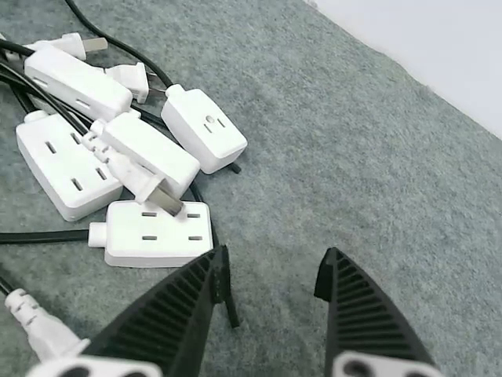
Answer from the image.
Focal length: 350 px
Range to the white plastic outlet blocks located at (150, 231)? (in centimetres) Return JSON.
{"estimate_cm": 16.2}
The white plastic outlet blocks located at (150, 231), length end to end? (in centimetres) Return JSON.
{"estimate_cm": 5.5}
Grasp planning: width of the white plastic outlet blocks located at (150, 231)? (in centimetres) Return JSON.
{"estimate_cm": 3.0}
